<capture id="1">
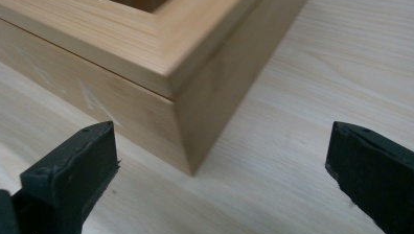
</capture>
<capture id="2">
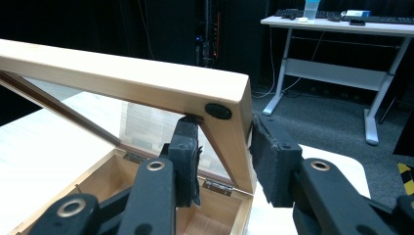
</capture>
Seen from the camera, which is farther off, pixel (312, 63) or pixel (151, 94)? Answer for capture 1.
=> Pixel (312, 63)
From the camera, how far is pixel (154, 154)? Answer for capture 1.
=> 5.6 inches
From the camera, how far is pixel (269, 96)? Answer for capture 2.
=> 81.8 inches
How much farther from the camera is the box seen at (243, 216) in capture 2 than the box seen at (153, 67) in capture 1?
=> 6.4 inches
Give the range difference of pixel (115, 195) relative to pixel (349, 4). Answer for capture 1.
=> -3.9 inches
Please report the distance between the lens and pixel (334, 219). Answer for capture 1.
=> 4.8 inches
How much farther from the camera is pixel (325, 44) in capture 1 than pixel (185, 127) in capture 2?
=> 4.5 inches
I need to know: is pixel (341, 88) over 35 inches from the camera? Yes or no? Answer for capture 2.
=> Yes
